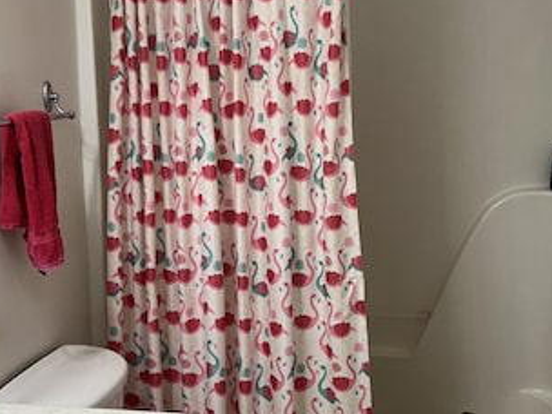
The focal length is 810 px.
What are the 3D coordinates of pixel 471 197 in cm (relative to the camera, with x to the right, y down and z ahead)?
(71, -3, 296)

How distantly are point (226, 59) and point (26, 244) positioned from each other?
692mm

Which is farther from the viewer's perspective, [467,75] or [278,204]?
[467,75]

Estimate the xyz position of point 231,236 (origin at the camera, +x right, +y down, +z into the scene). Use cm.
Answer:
(-12, 8, 217)

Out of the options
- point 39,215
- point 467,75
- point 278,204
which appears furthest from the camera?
point 467,75

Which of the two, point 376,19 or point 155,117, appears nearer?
point 155,117

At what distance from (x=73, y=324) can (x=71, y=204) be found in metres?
0.33

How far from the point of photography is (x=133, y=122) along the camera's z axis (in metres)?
2.14

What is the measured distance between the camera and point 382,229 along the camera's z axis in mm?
3030

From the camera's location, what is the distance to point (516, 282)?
279 cm

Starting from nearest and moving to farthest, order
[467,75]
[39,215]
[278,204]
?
[39,215], [278,204], [467,75]

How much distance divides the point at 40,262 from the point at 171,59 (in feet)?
2.17

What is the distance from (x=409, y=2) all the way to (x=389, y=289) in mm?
1043

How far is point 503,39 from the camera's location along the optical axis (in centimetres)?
287

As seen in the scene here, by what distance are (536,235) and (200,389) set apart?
4.26 feet

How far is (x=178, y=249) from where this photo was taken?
2166mm

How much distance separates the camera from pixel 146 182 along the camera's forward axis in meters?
2.15

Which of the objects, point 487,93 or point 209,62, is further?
point 487,93

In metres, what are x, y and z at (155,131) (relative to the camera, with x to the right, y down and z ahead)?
(-0.32, -0.20, 2.15)

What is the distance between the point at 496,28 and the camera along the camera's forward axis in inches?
113

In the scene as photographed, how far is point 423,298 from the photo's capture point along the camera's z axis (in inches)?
119

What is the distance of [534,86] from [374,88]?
21.7 inches

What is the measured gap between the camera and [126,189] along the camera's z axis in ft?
7.18
